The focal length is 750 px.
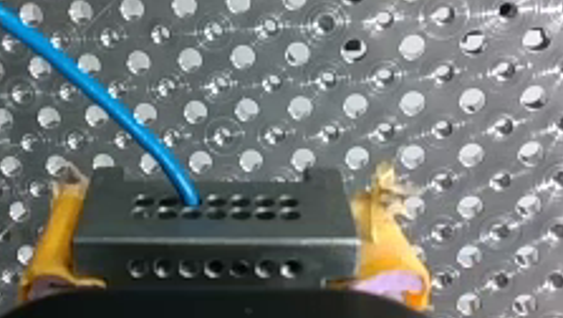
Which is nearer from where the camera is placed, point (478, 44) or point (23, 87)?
point (478, 44)

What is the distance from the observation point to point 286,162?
29.3 cm

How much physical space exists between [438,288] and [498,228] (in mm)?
34

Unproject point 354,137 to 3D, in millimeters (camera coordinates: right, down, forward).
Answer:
(27, -8, 286)

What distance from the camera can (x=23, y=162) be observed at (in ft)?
0.998

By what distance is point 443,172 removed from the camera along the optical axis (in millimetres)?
287

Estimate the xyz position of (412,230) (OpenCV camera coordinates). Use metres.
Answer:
(0.050, 0.028, 0.296)

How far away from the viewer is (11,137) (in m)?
0.301

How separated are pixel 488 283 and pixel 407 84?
0.085 meters

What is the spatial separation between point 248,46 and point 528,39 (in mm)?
97

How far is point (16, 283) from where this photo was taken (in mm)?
323

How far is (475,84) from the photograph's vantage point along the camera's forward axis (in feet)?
0.904

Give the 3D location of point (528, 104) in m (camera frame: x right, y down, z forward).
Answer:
(0.086, -0.019, 0.276)

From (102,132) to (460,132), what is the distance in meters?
0.137

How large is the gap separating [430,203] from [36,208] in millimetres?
160

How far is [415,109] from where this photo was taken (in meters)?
0.282

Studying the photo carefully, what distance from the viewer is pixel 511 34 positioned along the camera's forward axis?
0.882ft

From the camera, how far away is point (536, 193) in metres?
0.286

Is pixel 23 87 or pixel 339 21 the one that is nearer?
pixel 339 21

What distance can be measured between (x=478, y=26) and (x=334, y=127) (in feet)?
0.200
